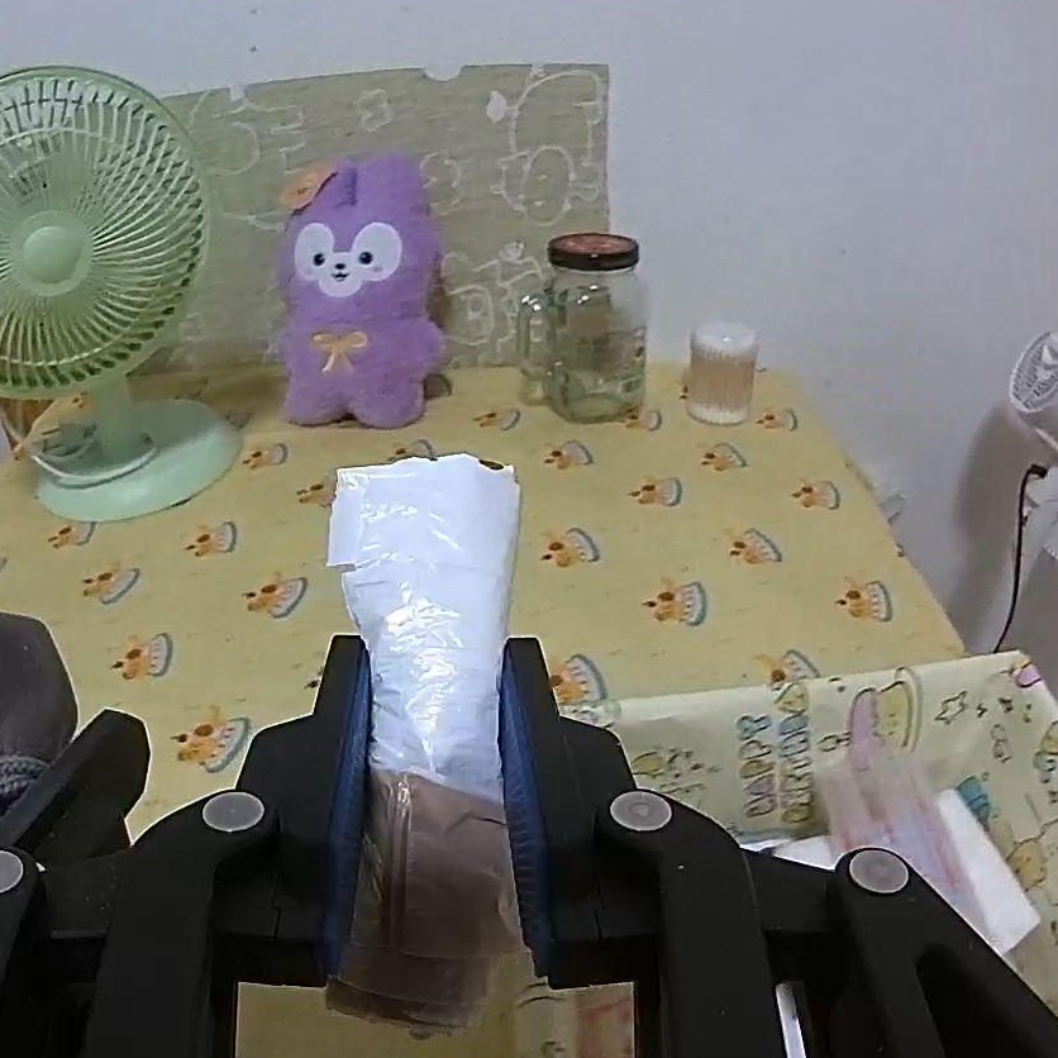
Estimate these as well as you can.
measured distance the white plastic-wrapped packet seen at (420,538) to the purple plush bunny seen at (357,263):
51.0 centimetres
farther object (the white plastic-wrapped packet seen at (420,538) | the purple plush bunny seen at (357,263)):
the purple plush bunny
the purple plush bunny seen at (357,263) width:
12.0 centimetres
